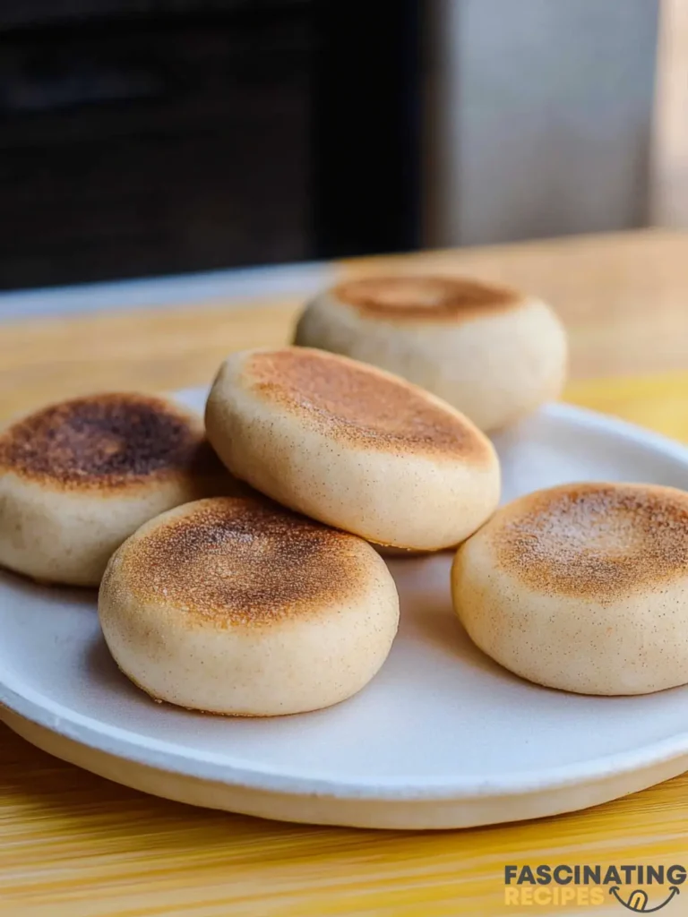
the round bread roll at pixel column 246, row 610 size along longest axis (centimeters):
8.5
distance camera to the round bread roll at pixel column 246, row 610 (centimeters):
48.8
